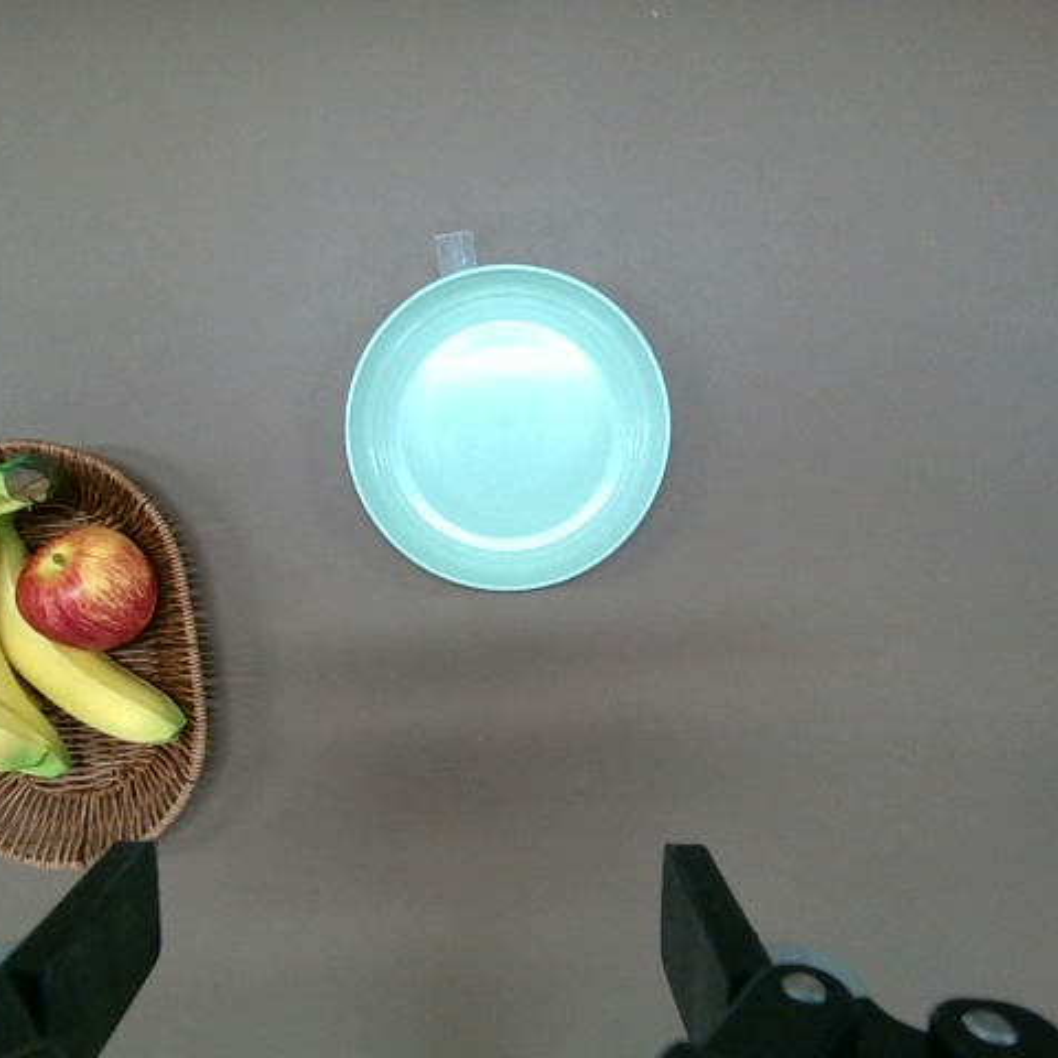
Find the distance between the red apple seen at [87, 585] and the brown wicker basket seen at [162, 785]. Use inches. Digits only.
5.9
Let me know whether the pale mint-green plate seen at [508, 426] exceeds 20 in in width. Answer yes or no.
No
